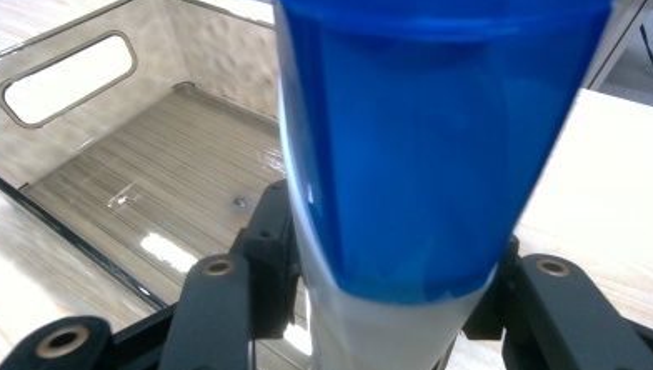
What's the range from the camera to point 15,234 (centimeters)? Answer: About 21.2cm from the camera.
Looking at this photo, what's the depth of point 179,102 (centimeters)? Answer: It's roughly 28.8cm from the lens.
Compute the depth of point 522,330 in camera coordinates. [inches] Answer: I'd say 2.8in.
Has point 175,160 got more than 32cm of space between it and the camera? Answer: no
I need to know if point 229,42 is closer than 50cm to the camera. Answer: yes
